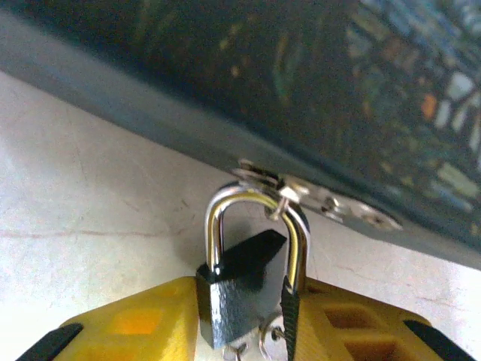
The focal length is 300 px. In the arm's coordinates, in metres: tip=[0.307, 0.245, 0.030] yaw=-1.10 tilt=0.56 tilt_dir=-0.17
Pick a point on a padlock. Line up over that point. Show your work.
Padlock: pixel (239, 280)
Going straight down, the gripper lands at: (241, 292)
Error right in the picture ≈ -0.004 m
Error up in the picture ≈ 0.008 m
Picture right, in the arm's axes = (cos(yaw), sin(yaw)) = (cos(-1.10), sin(-1.10)) = (0.454, -0.891)
Picture up, in the arm's axes = (-sin(yaw), cos(yaw)) = (0.891, 0.454)
Move = error right × picture right + error up × picture up = -0.004 × (0.454, -0.891) + 0.008 × (0.891, 0.454) = (0.005, 0.007) m
Target = tip + move = (0.307, 0.245) + (0.005, 0.007) = (0.312, 0.252) m
Distance to move = √(0.005² + 0.007²) = 0.009 m
Lined up already (within 0.02 m)? 0.009 < 0.02, so yes
